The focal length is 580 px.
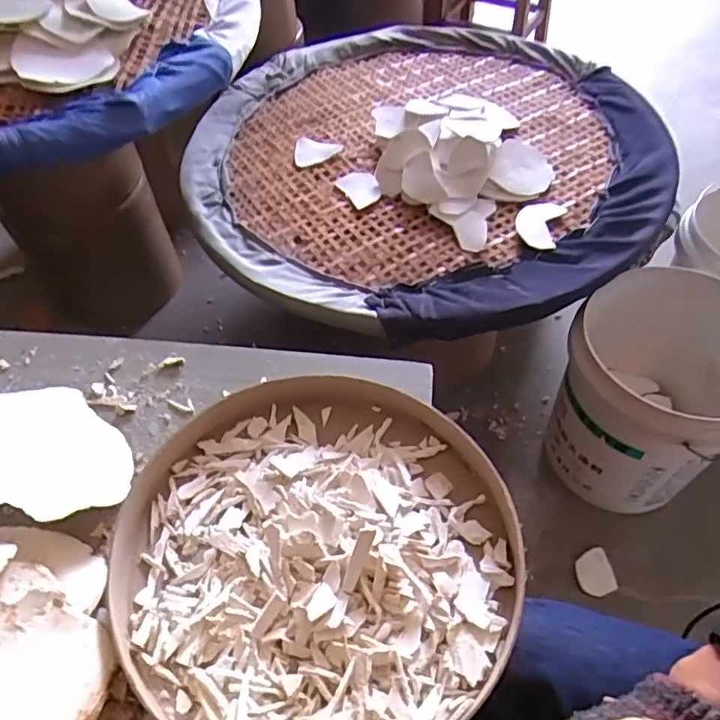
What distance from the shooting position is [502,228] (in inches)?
36.37

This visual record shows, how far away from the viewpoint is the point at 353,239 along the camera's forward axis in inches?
37.00

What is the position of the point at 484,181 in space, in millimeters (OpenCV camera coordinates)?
(204, -293, 945)

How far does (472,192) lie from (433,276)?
6.55 inches

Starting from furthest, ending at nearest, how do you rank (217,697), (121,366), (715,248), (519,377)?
(519,377) > (715,248) > (121,366) > (217,697)

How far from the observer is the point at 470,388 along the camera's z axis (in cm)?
121.9

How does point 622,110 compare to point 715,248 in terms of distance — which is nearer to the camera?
point 715,248

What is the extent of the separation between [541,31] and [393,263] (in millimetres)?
615

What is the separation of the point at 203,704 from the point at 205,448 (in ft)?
0.67

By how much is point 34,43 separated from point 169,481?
0.78 m

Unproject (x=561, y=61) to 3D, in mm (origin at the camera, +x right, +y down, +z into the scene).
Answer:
(376, -557, 1079)

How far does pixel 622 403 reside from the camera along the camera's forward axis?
77.1 cm

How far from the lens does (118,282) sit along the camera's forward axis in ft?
4.07

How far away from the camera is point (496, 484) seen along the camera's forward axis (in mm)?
479

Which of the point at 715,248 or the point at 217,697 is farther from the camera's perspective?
the point at 715,248

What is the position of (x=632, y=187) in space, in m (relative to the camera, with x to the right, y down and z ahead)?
(0.439, -0.278, 0.930)

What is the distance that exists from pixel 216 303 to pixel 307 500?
90.3cm

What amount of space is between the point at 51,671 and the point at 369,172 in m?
0.86

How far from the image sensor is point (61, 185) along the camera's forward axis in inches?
40.40

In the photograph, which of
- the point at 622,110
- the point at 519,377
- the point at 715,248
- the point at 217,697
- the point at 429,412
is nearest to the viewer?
the point at 217,697

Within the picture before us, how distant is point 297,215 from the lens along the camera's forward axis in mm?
989

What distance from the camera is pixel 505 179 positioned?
3.153ft

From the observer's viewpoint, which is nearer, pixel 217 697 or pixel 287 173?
pixel 217 697
